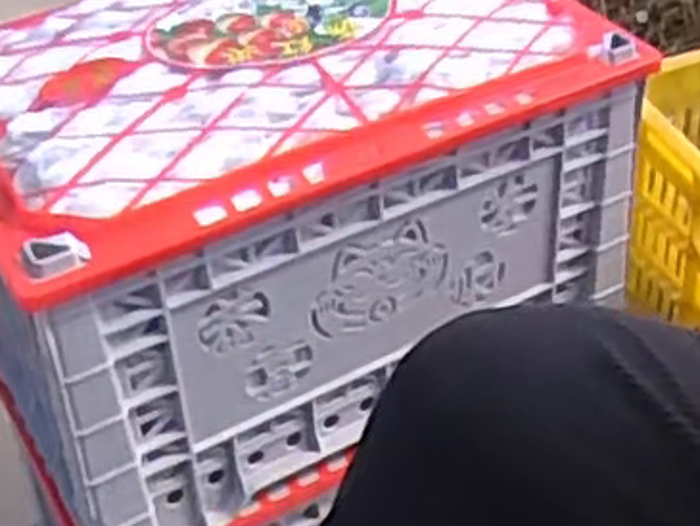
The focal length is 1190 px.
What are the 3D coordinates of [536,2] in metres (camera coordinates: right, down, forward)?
(0.124, -0.173, 0.777)

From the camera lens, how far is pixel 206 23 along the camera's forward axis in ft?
2.415

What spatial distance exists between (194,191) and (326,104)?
0.098 m

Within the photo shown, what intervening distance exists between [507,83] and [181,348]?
9.74 inches

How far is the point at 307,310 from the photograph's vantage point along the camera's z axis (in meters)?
0.717

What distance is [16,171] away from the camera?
0.648 metres

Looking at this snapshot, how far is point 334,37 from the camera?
72.4 centimetres

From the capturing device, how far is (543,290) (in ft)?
2.697

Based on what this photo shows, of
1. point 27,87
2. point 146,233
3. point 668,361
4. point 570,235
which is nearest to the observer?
point 668,361

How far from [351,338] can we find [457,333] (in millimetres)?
233

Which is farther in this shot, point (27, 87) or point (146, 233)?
point (27, 87)

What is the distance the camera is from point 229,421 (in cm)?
72.9

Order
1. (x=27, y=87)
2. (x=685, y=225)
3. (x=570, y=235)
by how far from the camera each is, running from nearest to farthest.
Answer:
(x=27, y=87), (x=570, y=235), (x=685, y=225)

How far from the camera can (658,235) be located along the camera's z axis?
94.2cm

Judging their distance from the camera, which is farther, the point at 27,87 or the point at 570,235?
the point at 570,235

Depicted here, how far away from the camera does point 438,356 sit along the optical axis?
51.7 cm

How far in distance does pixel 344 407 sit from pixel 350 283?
10.0 cm

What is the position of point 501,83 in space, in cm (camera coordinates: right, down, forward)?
(9.2, -10.9, 71.2)

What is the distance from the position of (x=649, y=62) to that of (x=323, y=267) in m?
0.249

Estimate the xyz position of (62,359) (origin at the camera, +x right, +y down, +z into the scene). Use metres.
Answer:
(-0.147, 0.049, 0.633)

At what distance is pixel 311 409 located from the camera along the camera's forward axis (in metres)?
0.767

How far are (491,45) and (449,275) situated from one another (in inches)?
5.90
